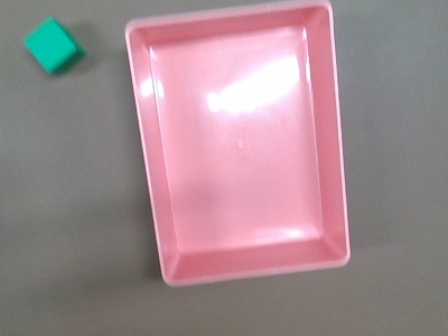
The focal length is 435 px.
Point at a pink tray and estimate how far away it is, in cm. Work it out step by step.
Pixel: (338, 158)
Edge pixels: (227, 10), (259, 276)
Apparent span = sqrt((259 - 227)**2 + (276 - 10)**2) = 268 px
Actual span ~ 32.8 cm
Distance from the camera = focal length * actual span / apparent span = 435 * 32.8 / 268 = 53.2 cm
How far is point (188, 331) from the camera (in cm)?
67.6
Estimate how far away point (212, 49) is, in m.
0.596
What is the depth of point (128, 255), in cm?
65.1
